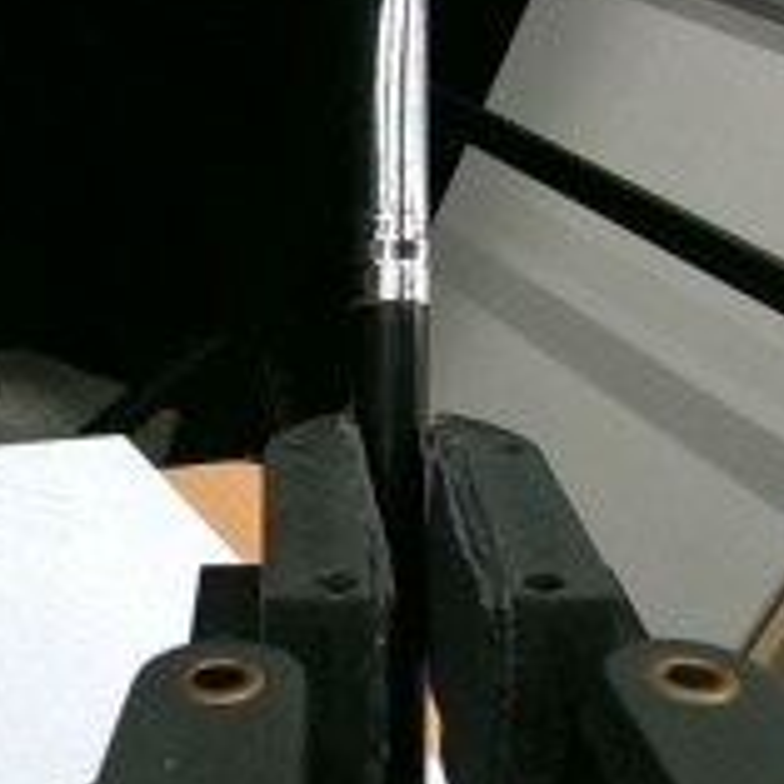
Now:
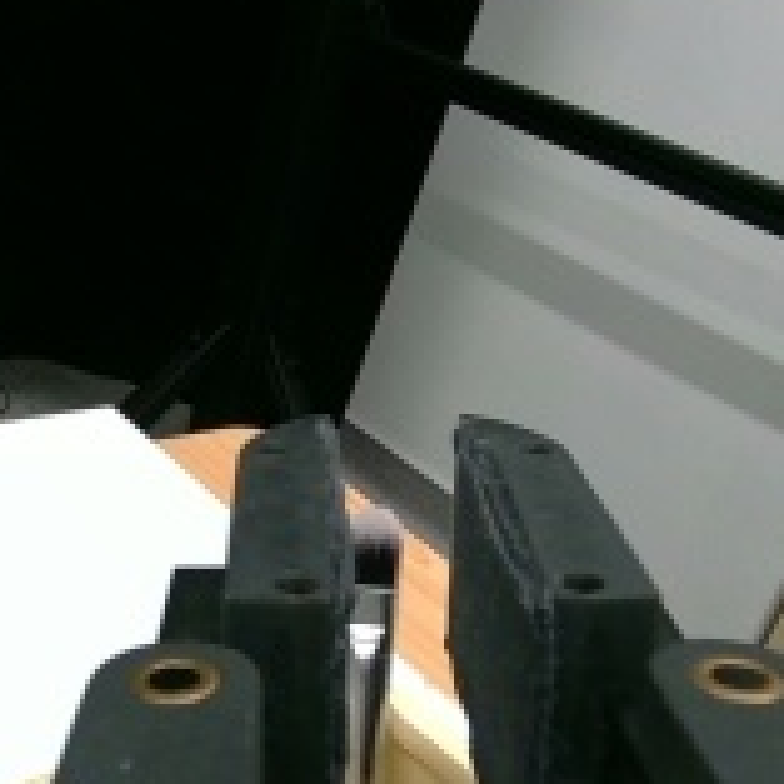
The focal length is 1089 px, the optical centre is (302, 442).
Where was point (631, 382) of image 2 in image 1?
[613, 429]
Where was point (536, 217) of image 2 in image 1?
[535, 258]
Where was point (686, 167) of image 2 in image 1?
[687, 231]
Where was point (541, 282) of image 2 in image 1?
[534, 322]
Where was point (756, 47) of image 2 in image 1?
[764, 117]
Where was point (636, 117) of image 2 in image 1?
[642, 172]
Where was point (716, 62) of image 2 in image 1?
[724, 127]
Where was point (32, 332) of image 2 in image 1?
[29, 325]
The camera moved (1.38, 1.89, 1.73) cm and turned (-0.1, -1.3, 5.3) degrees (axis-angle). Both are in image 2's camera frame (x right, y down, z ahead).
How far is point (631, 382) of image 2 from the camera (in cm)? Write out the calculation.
Same point in image 1: (613, 429)
Lens distortion: small
Without the rotation = (613, 429) rotated by (0.1, 1.3, -5.3) degrees = (637, 397)
Disparity in y = 397 − 382 = 15 px
Pixels from centre = 397 − 442 = -45 px
Depth = (focal length × move down − pixels from centre × move ahead) / disparity = (1089 × 1.89 − (-45) × 1.73) / 15 = (2058.21 − (-77.85)) / 15 = 2136.06 / 15 = 142.4 cm
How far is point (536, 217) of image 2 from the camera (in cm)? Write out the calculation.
Same point in image 1: (535, 258)
Lens distortion: small
Without the rotation = (535, 258) rotated by (0.1, 1.3, -5.3) degrees = (543, 233)
Disparity in y = 233 − 217 = 16 px
Pixels from centre = 233 − 442 = -209 px
Depth = (focal length × move down − pixels from centre × move ahead) / disparity = (1089 × 1.89 − (-209) × 1.73) / 16 = (2058.21 − (-361.57)) / 16 = 2419.78 / 16 = 151.2 cm
